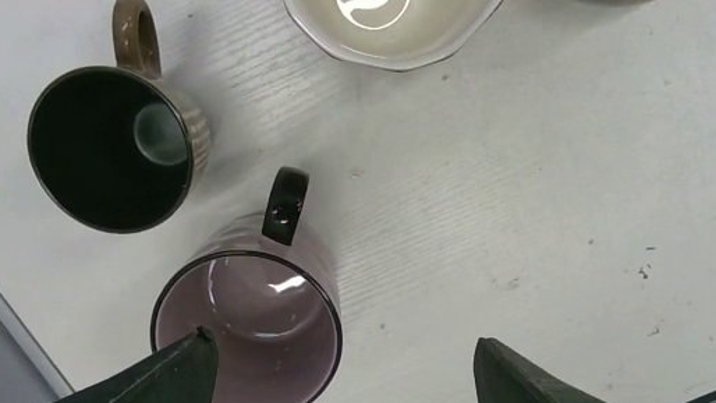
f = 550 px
1. Along the horizontal axis of the image, is the mauve mug at column 259, row 286 left or right of the cream mug at column 396, row 7?
Left
2. To line the gripper up with the dark mug at column 120, row 140 along the image's horizontal axis, should it move left or right?
Left
3. In this photo, which way must the mauve mug at column 259, row 286 travel vertically to reach the dark mug at column 120, row 140: up or down?
Up
